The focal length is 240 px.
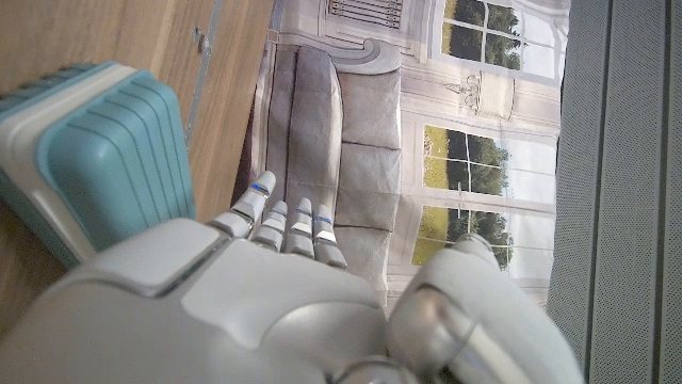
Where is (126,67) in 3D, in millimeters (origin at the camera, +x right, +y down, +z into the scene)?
(-121, -68, 132)

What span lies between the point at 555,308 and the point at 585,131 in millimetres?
863

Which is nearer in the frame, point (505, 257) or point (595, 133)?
point (505, 257)

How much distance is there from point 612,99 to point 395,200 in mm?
1421

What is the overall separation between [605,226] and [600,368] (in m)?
0.566

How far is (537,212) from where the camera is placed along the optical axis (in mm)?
651

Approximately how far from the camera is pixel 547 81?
0.683 m

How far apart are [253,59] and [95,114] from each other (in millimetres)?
441

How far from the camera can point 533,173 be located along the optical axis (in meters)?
0.655

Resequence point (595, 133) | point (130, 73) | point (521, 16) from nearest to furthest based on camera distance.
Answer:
point (130, 73) < point (521, 16) < point (595, 133)

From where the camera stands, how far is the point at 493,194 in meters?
0.618

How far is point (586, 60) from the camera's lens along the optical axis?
4.273 feet

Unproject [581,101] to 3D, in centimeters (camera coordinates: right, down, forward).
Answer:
(130.3, -49.3, 129.2)

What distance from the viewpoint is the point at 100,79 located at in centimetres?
12.0

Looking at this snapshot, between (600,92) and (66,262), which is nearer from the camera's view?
(66,262)

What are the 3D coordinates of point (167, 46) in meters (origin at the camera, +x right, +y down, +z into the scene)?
(-0.150, -0.122, 0.203)

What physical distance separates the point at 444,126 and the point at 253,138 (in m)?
0.479

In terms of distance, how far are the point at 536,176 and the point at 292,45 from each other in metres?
0.719

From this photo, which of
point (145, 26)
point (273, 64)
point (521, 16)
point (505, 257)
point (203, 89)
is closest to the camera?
point (145, 26)

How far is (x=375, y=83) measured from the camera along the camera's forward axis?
23.20 inches

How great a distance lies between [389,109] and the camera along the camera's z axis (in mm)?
587

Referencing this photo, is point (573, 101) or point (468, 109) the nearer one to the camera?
point (468, 109)

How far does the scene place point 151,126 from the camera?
125 millimetres
